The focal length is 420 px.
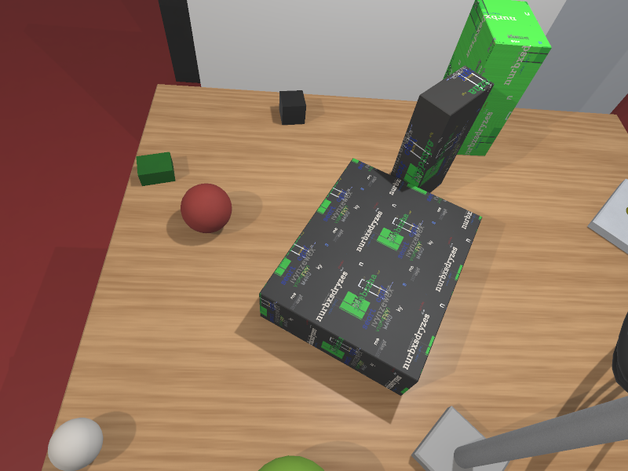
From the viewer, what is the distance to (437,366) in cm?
42.8

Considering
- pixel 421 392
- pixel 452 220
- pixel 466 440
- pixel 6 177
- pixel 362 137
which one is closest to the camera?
pixel 466 440

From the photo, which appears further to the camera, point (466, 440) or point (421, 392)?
point (421, 392)

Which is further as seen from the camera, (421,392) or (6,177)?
(6,177)

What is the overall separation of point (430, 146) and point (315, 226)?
14.7cm

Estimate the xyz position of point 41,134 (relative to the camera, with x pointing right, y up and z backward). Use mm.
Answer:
(-1075, 397, -1640)

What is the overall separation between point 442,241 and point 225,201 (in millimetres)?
239

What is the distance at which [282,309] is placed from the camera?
39.3cm

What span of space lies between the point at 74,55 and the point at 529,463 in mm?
2262

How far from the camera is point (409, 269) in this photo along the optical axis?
1.379 ft

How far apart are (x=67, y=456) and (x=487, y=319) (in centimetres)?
41.7

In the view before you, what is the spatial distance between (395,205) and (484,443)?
0.24 metres

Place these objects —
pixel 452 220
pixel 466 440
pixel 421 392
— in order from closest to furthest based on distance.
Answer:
pixel 466 440 < pixel 421 392 < pixel 452 220

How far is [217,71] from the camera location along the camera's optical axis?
0.96 meters

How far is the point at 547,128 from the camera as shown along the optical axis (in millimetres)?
647

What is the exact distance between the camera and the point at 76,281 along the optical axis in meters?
1.32

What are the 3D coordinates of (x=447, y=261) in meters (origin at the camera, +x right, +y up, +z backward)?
(0.138, -0.026, -0.430)

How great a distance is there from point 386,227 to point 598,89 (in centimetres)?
169.3

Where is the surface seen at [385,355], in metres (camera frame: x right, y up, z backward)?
(0.064, -0.107, -0.370)

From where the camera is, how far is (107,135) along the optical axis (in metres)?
1.67

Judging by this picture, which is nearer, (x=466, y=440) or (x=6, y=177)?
(x=466, y=440)

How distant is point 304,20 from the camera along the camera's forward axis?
2.830 ft

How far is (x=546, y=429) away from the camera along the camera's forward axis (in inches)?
9.69
